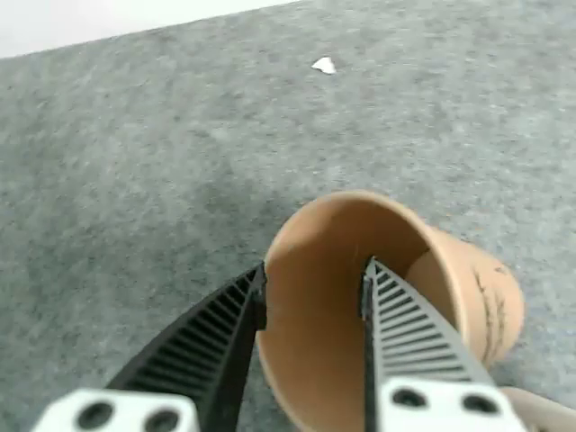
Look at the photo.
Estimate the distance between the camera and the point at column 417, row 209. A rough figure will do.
Approximately 0.21 m.
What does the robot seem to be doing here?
It seems to be reaching to grasp a tan cup lying on its side.
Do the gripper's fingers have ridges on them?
Yes, they do.
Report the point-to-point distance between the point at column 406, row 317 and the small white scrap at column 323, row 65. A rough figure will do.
Approximately 0.17 m.
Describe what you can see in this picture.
Two black gripper fingers are at the open mouth of a tan cup tipped on a speckled grey surface, with a small white scrap further back and part of another pale object at the lower right.
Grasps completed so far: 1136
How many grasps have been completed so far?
1136 grasps
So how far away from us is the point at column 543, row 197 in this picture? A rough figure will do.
Approximately 0.20 m.
